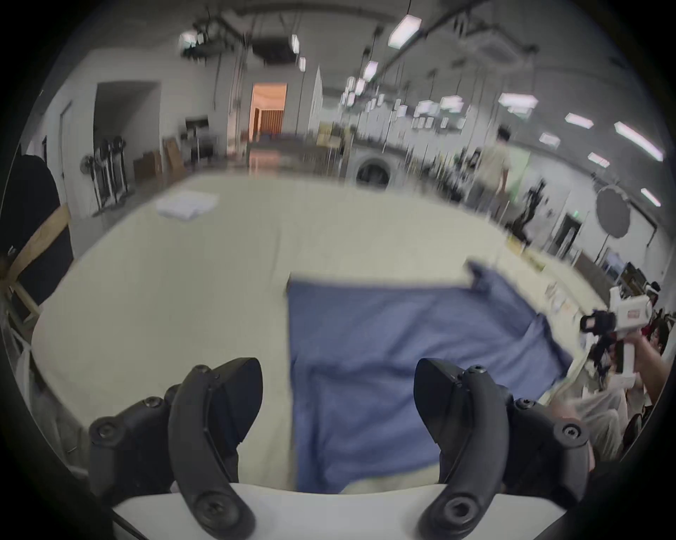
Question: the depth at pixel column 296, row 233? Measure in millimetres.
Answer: 514

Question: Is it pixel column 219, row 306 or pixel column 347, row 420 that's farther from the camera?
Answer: pixel column 219, row 306

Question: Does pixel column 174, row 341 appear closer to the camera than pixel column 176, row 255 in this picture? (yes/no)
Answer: yes

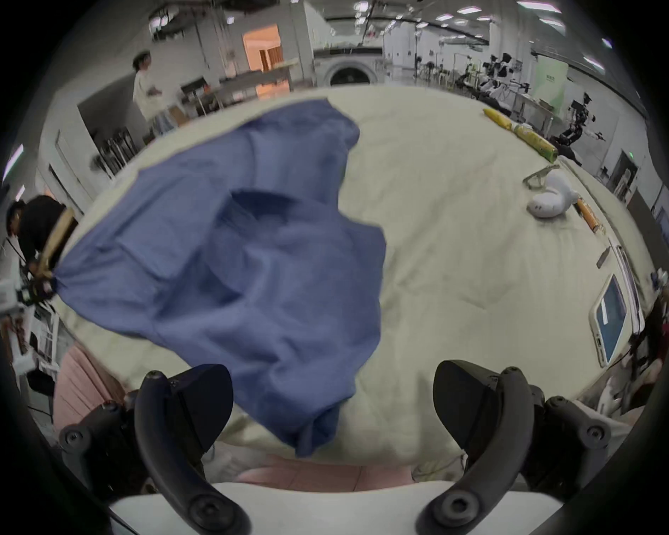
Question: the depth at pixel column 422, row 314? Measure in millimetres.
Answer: 133

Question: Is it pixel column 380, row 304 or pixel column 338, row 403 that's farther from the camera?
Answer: pixel column 380, row 304

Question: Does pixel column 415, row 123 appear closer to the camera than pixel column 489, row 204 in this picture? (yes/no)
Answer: no

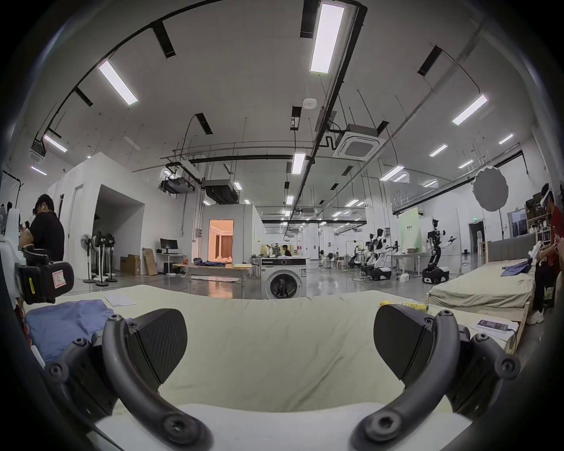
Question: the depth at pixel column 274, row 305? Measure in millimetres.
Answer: 982

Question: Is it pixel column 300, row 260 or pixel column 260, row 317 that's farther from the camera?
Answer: pixel column 300, row 260

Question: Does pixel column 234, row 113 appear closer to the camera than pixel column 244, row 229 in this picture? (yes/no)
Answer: yes

